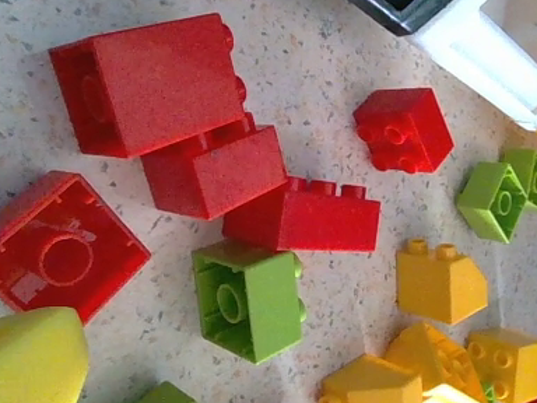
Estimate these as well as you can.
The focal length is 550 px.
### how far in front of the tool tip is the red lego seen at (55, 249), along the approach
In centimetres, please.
4.0 cm

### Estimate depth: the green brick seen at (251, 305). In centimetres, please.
16.6 cm

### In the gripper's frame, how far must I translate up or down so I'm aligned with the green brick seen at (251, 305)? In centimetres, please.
down: 4.8 cm

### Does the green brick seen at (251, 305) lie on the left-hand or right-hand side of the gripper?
left

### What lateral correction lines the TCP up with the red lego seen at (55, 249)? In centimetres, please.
left: 7.5 cm

